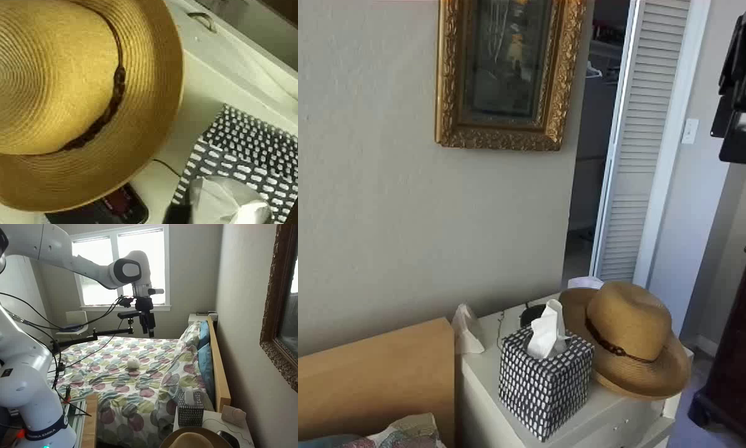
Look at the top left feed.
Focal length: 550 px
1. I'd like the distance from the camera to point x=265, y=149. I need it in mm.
555 mm
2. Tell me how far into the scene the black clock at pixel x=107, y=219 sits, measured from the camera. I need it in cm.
70.0 cm
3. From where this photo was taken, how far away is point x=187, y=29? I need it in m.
0.720 m
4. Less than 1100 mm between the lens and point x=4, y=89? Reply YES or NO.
YES
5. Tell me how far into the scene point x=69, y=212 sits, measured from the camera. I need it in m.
0.713 m
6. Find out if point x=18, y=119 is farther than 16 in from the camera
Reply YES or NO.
YES
